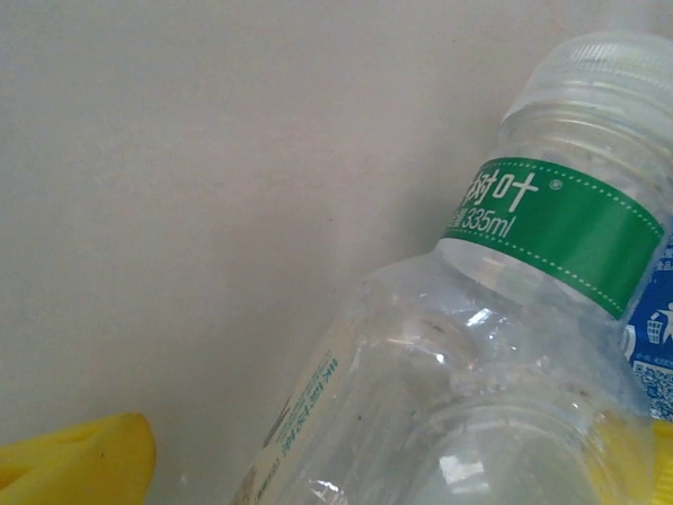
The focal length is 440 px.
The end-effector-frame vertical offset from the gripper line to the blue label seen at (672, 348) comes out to 19 mm up.
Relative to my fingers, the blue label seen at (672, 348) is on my right.
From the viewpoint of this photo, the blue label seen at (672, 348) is 88 mm away.
